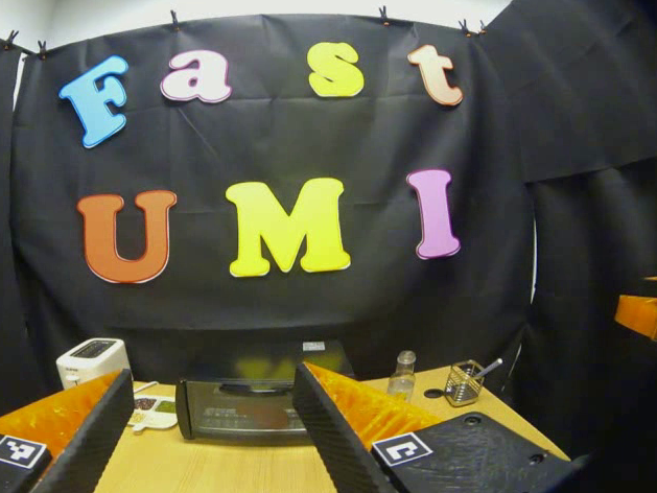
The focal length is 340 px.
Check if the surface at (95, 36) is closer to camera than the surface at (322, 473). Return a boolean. False
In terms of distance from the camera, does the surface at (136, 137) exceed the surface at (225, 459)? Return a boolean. True
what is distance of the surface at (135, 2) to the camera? 87.0 cm.
